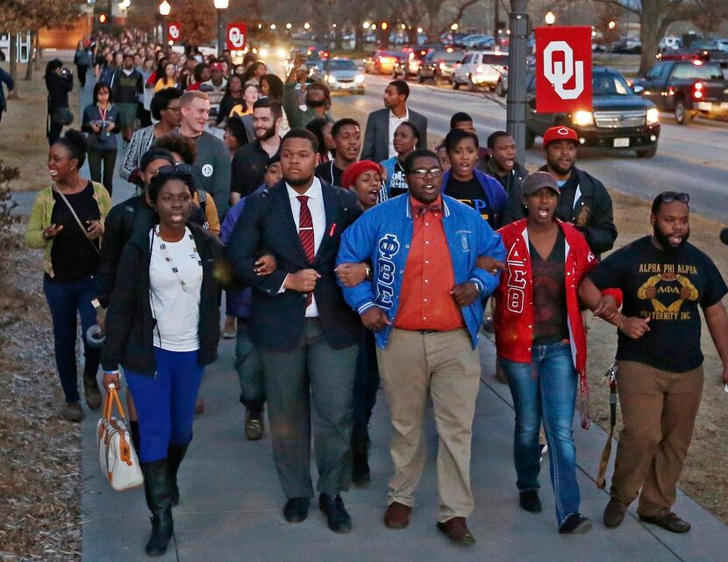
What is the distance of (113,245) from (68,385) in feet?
6.68

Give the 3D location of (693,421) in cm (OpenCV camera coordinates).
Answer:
(162, 69, 599)

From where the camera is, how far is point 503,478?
6805 mm

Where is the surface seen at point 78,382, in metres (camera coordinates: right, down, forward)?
(-2.07, 0.73, 8.84)

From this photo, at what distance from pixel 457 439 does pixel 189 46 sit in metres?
38.3

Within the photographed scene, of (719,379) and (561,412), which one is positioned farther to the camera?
(719,379)

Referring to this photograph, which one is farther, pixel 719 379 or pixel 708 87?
pixel 708 87

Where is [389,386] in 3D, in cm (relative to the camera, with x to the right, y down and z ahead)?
(13, 52, 598)

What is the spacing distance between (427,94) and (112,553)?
45205 millimetres

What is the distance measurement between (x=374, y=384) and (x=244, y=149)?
119 inches

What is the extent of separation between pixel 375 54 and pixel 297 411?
68.2 meters

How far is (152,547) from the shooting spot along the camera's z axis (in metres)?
5.69

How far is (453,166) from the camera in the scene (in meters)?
7.81

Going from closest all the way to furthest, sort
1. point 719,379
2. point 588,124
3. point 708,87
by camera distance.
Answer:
point 719,379, point 588,124, point 708,87

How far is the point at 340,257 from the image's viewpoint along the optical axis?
5.91 m

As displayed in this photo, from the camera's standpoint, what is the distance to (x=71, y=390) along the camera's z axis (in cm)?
779

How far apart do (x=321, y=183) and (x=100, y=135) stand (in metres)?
8.86

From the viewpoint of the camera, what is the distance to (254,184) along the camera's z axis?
935 cm

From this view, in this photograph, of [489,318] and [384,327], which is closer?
[384,327]

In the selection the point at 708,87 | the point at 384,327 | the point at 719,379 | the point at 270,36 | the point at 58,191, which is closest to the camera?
the point at 384,327

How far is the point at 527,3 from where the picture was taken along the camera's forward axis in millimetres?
10914

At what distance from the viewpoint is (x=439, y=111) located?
38.7 m

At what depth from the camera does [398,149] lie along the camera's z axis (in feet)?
28.4
